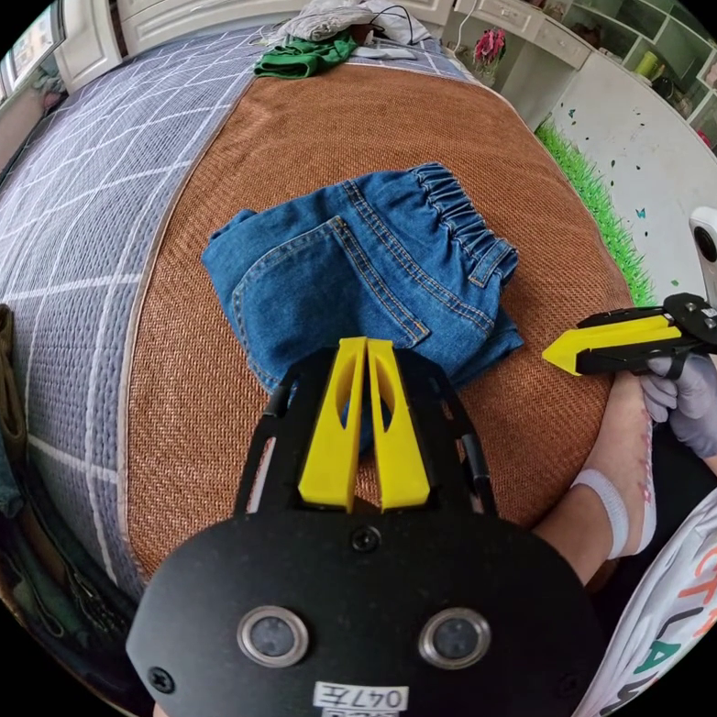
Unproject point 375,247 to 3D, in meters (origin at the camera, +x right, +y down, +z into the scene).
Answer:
(0.020, -0.136, 0.298)

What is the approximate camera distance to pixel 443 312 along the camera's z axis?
272 millimetres

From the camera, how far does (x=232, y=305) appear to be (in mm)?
284

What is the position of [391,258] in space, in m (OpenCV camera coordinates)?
(0.040, -0.121, 0.296)

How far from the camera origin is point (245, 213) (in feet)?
1.020

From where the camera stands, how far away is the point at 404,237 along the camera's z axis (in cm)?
29.7

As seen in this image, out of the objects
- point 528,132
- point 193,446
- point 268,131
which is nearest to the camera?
point 193,446

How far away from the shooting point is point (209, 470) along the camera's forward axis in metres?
0.266

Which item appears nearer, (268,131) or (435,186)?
(435,186)

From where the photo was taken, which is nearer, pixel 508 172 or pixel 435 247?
pixel 435 247

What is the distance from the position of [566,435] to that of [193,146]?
3.096 ft

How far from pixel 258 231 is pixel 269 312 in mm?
116

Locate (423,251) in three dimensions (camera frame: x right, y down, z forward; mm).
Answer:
(79, -130, 291)

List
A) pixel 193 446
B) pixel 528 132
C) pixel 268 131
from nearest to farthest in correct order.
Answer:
1. pixel 193 446
2. pixel 268 131
3. pixel 528 132

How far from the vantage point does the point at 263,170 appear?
38.9 centimetres

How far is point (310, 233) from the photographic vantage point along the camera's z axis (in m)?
0.295

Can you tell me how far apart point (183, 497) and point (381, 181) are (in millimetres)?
474

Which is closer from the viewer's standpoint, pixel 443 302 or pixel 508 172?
pixel 443 302

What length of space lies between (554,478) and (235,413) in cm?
44.5

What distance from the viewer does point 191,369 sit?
29.5cm

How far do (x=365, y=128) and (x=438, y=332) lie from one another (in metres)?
0.532

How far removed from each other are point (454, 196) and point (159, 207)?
516 millimetres

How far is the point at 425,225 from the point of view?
28.8cm
